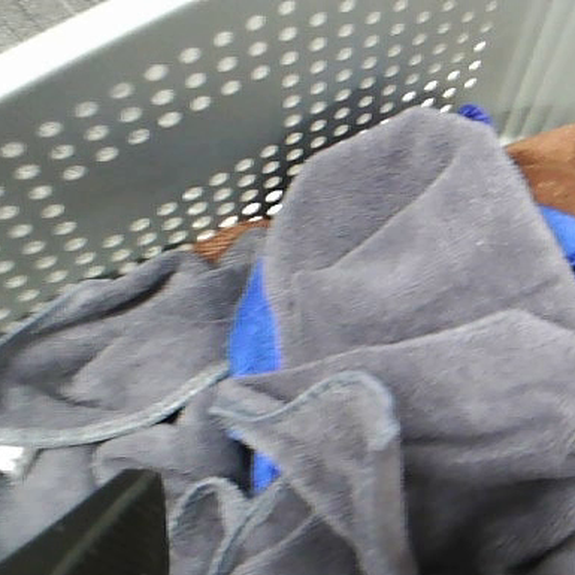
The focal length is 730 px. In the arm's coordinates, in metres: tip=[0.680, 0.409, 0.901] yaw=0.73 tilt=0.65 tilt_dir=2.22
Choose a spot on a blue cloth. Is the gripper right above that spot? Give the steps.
Blue cloth: pixel (251, 347)
Where the gripper would land: (347, 528)
Gap right in the image ≈ -0.031 m
Gap up in the image ≈ 0.056 m
Image right, in the arm's axes = (cos(yaw), sin(yaw)) = (cos(0.73), sin(0.73)) = (0.745, 0.667)
Image up, in the arm's axes = (-sin(yaw), cos(yaw)) = (-0.667, 0.745)
Move = gap right * image right + gap up * image up = -0.031 * (0.745, 0.667) + 0.056 * (-0.667, 0.745) = (-0.060, 0.021) m
Target = tip + move = (0.680, 0.409) + (-0.060, 0.021) = (0.620, 0.430) m
Length of the move = sqrt((-0.060)^2 + 0.021^2) = 0.064 m
Lined up (within 0.02 m)? 0.064 >= 0.02, so no
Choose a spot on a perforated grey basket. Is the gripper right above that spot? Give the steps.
Perforated grey basket: pixel (145, 126)
Where the gripper would land: (347, 528)
Gap right in the image ≈ -0.060 m
Gap up in the image ≈ 0.107 m
Image right, in the arm's axes = (cos(yaw), sin(yaw)) = (cos(0.73), sin(0.73)) = (0.745, 0.667)
Image up, in the arm's axes = (-sin(yaw), cos(yaw)) = (-0.667, 0.745)
Move = gap right * image right + gap up * image up = -0.060 * (0.745, 0.667) + 0.107 * (-0.667, 0.745) = (-0.116, 0.040) m
Target = tip + move = (0.680, 0.409) + (-0.116, 0.040) = (0.564, 0.449) m
Length of the move = sqrt((-0.116)^2 + 0.040^2) = 0.123 m
Lined up (within 0.02 m)? 0.123 >= 0.02, so no
